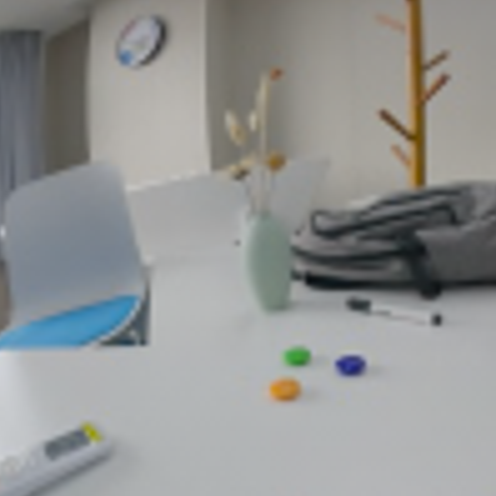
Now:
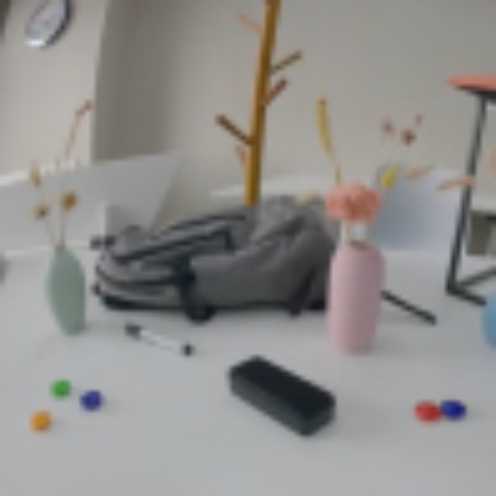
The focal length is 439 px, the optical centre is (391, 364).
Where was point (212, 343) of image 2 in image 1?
[458, 314]
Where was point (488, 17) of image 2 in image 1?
out of view
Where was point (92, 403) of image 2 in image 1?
[350, 368]
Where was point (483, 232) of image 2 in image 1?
out of view
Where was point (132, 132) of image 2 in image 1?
[249, 149]
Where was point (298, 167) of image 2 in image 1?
hidden
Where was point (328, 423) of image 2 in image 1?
out of view
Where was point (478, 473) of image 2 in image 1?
out of view
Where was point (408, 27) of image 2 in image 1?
out of view
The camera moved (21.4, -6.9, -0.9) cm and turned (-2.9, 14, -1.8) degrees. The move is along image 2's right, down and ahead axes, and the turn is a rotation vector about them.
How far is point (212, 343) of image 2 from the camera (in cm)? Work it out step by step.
Match in image 1: (458, 314)
Lens distortion: too large to triangulate
Depth by eye ≈ 62.2 cm
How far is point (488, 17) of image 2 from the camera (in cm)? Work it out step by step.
Match in image 1: out of view, so can't triangulate
Depth by eye ≈ 212.4 cm
